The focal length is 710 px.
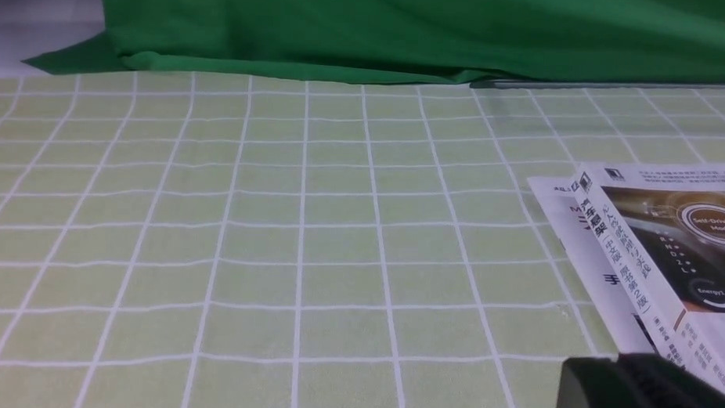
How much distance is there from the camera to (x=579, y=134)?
54.8cm

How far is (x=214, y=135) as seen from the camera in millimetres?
540

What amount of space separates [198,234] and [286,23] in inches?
10.23

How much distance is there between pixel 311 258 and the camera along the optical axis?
0.411 meters

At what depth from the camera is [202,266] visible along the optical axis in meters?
0.400

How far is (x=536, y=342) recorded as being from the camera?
13.88 inches

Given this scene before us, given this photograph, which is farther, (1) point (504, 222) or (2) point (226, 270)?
(1) point (504, 222)

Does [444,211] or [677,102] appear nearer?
[444,211]

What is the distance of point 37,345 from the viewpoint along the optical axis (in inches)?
13.46

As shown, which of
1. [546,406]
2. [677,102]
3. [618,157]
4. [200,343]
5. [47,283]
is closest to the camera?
[546,406]

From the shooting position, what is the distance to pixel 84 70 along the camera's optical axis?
2.102 ft

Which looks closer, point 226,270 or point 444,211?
point 226,270

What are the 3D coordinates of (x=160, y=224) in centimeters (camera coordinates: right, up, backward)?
(-12.6, -1.3, -43.6)

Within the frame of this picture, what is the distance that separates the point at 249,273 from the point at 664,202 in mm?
247

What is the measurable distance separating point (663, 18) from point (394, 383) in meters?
0.436

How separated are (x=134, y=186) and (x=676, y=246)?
1.104 feet

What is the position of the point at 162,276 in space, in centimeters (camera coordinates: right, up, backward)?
(-11.2, -4.1, -39.2)

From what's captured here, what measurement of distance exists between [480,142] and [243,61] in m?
0.237

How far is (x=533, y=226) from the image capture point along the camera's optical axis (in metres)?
0.443

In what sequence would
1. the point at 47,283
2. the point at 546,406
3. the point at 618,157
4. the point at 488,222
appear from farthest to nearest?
the point at 618,157 > the point at 488,222 > the point at 47,283 > the point at 546,406

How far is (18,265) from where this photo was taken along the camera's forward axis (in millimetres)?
398

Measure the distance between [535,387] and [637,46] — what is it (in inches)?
15.42

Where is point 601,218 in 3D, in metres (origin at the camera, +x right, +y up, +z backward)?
(0.142, -0.009, -0.425)
